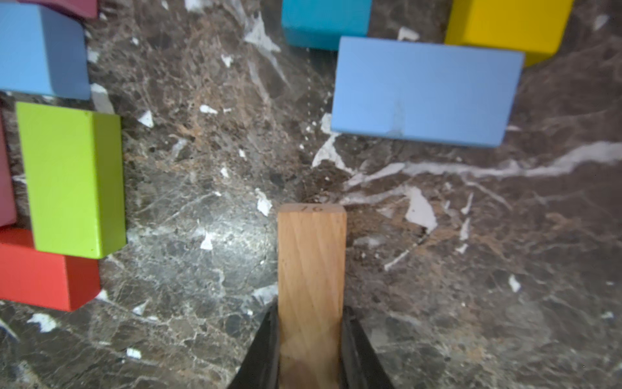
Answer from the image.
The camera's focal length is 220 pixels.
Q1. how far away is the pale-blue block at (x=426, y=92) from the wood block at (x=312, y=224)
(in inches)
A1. roughly 2.3 in

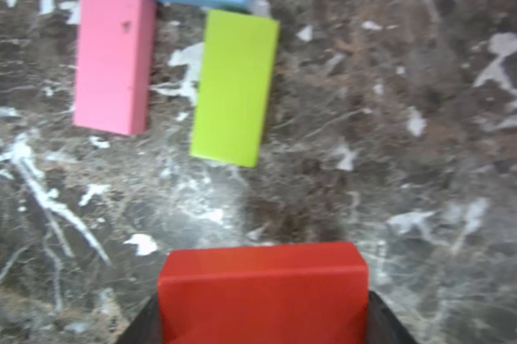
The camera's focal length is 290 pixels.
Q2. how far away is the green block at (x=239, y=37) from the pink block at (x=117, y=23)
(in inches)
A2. roughly 2.2 in

